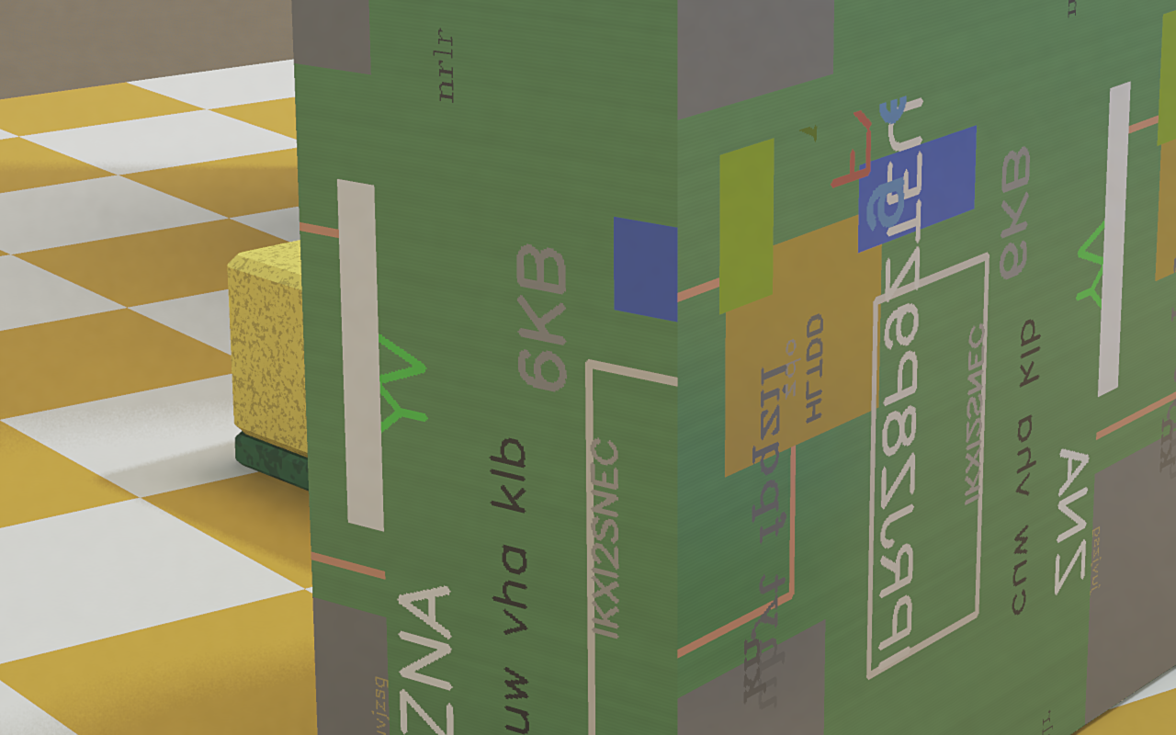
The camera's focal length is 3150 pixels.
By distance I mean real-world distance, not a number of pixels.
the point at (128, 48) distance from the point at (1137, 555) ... 429.9cm
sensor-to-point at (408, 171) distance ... 38.7cm
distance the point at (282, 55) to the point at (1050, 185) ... 423.1cm
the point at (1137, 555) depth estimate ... 47.7cm
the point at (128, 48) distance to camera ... 467.7cm
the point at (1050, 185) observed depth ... 43.5cm
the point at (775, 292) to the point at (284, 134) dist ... 50.7cm
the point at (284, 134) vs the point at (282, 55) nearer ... the point at (284, 134)
